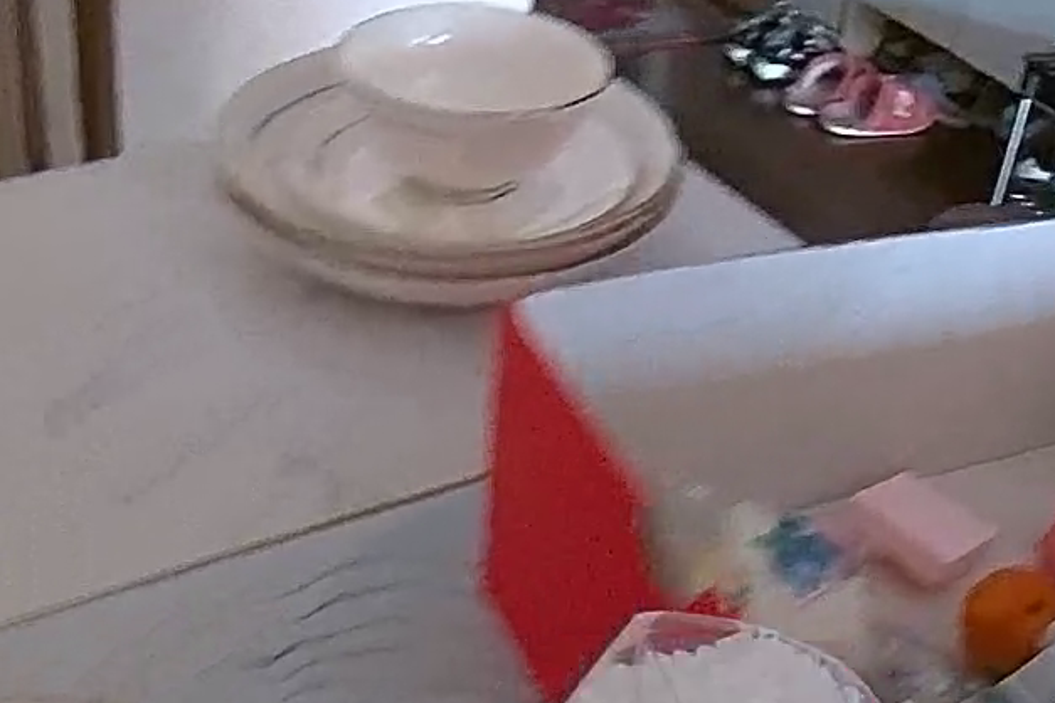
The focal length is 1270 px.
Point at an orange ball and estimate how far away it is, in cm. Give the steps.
Location: (1008, 609)
Edges: (966, 658), (1050, 573)
Size in the image = √((1050 - 966)² + (658 - 573)²) = 120 px
Physical size ≈ 3.8 cm
Depth = focal length × physical size / size in the image = 1270 × 3.8 / 120 = 40.2 cm
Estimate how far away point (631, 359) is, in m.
0.36
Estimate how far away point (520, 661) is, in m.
0.38
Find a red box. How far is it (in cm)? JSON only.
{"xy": [1018, 367], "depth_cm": 45.3}
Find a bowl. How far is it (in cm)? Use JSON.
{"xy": [514, 108], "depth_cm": 51.4}
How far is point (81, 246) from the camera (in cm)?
51.8
